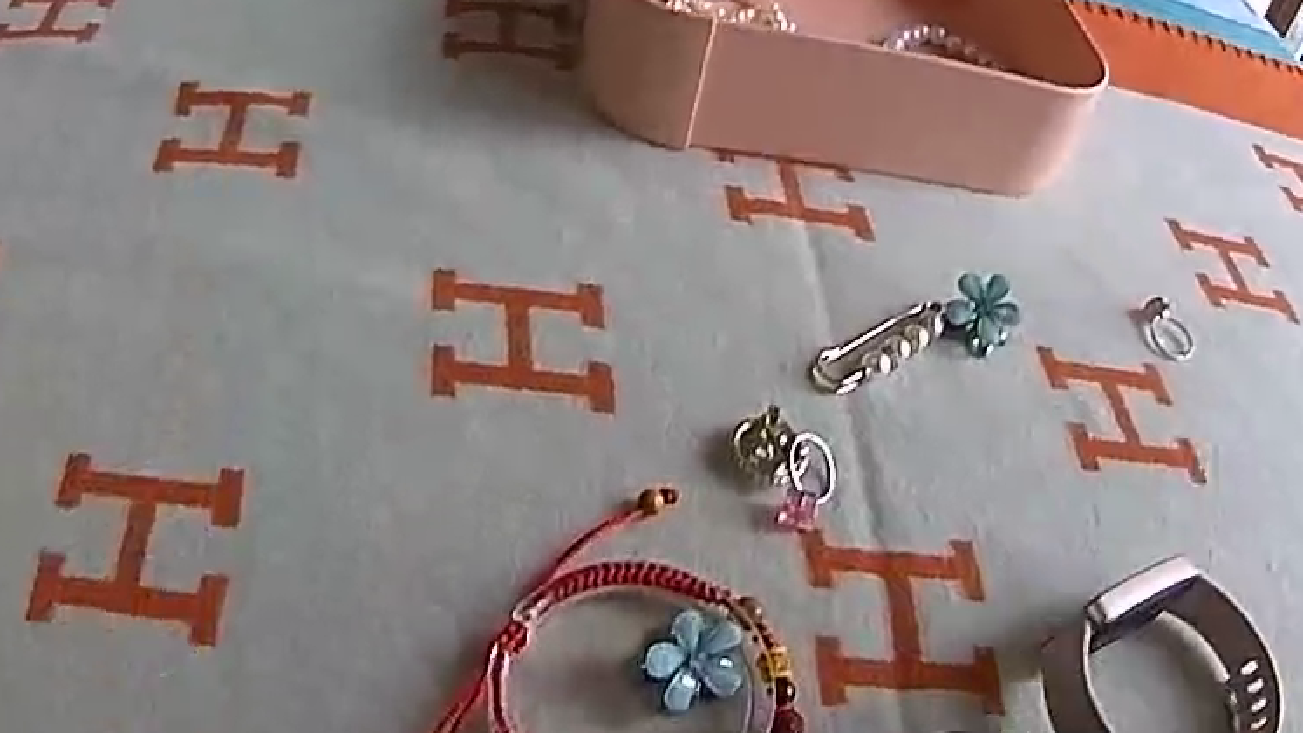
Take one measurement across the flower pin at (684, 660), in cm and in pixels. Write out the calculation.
Actual size ≈ 2.2 cm
Edges: (644, 673), (745, 641)
Size in pixels = √((745 − 644)² + (673 − 641)²) = 106 px
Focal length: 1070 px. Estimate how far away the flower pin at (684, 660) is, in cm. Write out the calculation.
Distance from the camera = focal length × actual size ÷ size in pixels = 1070 × 2.2 ÷ 106 = 22.2 cm
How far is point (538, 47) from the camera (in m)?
0.351
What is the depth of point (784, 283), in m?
0.293
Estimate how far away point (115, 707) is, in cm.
20.6
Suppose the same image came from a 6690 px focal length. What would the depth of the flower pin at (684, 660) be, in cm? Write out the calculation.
Distance from the camera = focal length × actual size ÷ size in pixels = 6690 × 2.2 ÷ 106 = 138.8 cm
